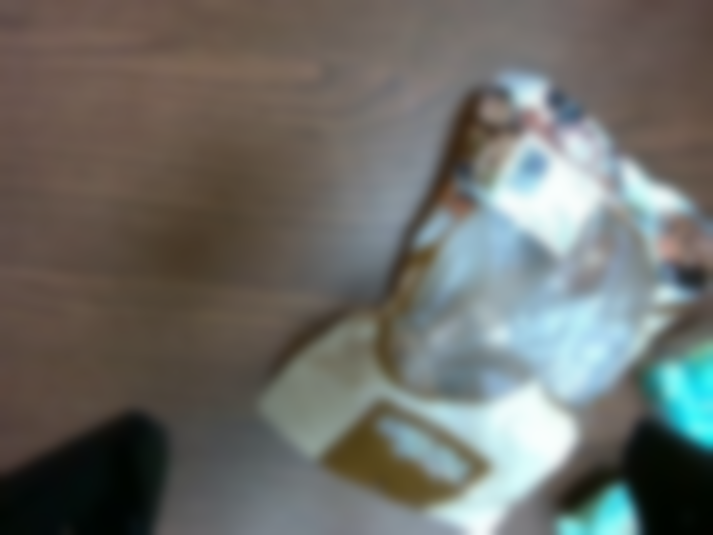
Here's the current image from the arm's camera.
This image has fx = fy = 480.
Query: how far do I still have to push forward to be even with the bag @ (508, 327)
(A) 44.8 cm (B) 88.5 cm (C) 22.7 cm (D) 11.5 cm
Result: (D)
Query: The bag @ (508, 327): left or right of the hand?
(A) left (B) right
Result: (B)
